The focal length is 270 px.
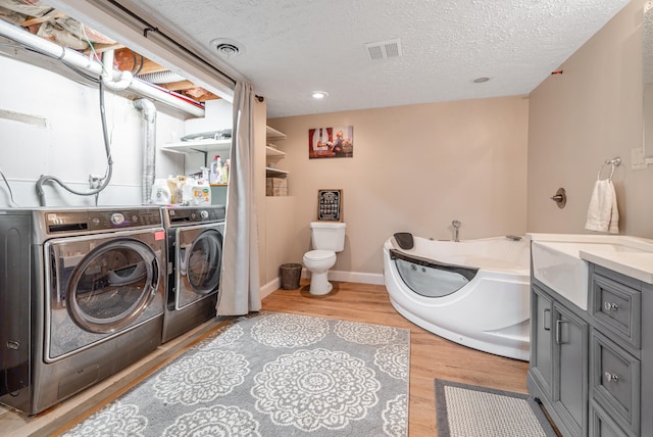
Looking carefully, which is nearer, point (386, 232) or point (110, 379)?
point (110, 379)

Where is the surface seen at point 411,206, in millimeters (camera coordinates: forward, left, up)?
(3230, -1022, 141)

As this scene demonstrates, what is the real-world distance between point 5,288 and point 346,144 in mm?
3047

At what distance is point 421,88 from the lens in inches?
106

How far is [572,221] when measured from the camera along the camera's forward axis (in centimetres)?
211

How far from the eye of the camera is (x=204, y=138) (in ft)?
8.86

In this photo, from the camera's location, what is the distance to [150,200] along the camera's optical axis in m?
2.45

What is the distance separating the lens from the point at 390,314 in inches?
97.3

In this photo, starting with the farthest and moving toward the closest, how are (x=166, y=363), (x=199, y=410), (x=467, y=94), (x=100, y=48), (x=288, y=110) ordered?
1. (x=288, y=110)
2. (x=467, y=94)
3. (x=100, y=48)
4. (x=166, y=363)
5. (x=199, y=410)

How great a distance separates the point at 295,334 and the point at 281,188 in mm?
1844

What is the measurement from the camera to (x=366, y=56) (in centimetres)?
209

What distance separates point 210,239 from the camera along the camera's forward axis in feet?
7.45

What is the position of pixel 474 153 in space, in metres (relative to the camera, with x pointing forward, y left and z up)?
(3.01, -1.66, 0.72)

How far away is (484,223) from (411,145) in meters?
1.20

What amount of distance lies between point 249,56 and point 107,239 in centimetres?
162

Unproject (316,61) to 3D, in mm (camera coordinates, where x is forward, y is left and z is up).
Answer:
(2168, 78, 1261)

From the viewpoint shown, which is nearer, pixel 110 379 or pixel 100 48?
pixel 110 379

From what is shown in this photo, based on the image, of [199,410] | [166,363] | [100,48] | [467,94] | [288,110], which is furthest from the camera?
[288,110]

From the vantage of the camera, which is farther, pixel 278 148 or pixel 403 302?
pixel 278 148

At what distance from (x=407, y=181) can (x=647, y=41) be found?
202 centimetres

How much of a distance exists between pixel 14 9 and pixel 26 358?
197cm

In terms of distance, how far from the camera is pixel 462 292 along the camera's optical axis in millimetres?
1931

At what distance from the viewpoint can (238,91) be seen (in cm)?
230
